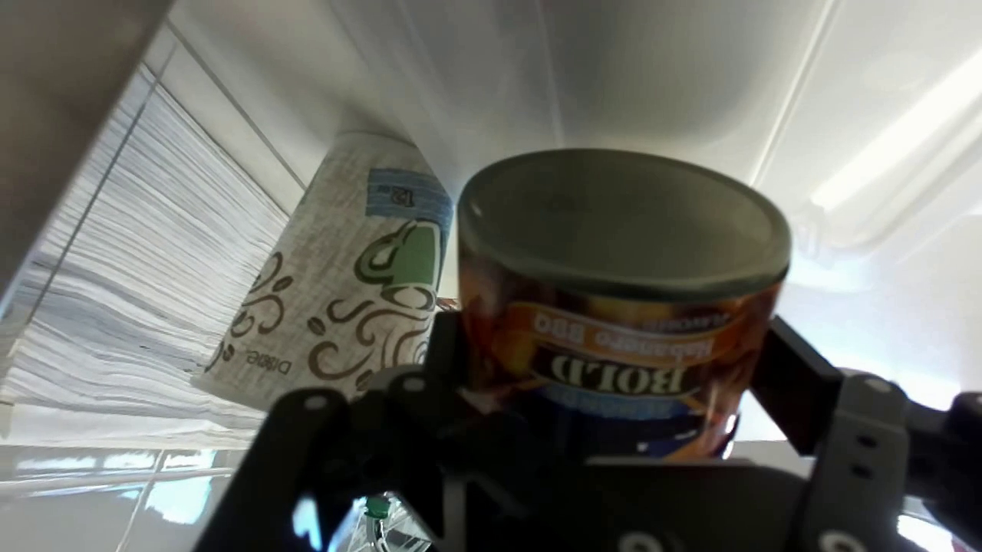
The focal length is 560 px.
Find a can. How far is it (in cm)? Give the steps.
Position in the image: (625, 250)
Endpoints: (461, 300), (773, 308)
Apparent size = √((773 - 461)² + (308 - 300)²) = 312 px
True size ≈ 6.7 cm
Distance = focal length · true size / apparent size = 560 · 6.7 / 312 = 12.0 cm
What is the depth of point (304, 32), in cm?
18.0
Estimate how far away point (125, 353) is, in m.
0.227
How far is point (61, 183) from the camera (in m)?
0.097
